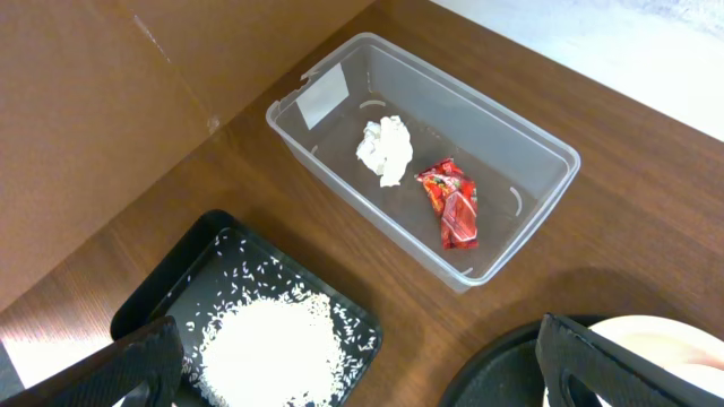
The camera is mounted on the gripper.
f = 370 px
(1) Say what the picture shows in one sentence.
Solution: A gripper's two dark fingers reach over a brown wooden surface holding a clear plastic bin, a black tray of white grains and some round dishware.
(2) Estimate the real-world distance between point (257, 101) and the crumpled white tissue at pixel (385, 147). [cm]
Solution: 24
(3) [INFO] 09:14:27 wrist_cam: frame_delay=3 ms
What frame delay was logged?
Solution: The logged frame delay was 3 ms.
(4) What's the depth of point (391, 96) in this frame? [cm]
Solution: 54
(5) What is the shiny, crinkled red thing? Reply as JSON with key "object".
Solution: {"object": "crumpled wrapper"}
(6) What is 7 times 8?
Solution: It's 56.
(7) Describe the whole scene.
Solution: A translucent plastic bin with a few crumpled items inside sits on a brown wood-grain surface. Nearby is a black tray covered in small white grains, with part of a round black item and a pale one at the lower right. A brown cardboard-like panel fills the upper left, and two dark gripper fingers come in from the bottom.
